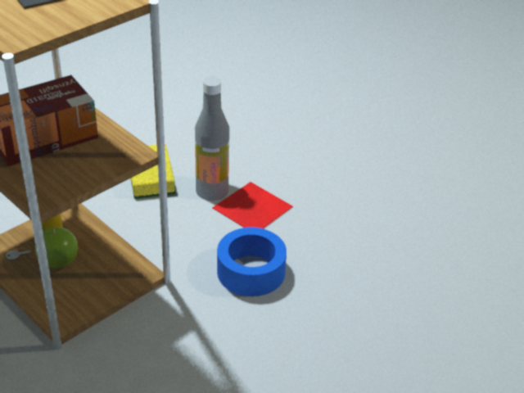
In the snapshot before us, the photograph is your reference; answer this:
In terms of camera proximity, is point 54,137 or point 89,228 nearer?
point 54,137

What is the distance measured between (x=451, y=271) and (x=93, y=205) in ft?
2.059

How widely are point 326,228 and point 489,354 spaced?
357 millimetres

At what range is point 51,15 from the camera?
1.047 metres

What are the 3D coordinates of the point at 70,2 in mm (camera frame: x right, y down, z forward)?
(-237, -239, 1073)

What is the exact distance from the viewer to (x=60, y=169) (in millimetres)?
1200

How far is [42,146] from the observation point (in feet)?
3.981

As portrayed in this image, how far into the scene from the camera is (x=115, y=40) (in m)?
1.983

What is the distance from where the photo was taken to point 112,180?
3.901 feet

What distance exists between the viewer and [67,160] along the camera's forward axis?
47.89 inches

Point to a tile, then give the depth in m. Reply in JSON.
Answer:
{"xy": [252, 206], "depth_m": 1.541}

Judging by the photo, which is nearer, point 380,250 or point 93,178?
point 93,178

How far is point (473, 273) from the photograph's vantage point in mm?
1434

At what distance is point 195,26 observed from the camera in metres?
2.047

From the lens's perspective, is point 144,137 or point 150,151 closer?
point 150,151

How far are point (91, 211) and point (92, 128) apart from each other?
0.288 meters

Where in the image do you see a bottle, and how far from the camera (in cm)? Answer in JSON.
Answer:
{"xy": [212, 145], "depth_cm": 147.6}

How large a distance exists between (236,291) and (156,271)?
13.2cm

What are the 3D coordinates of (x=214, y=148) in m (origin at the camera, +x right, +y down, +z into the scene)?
(-0.082, -0.082, 1.481)
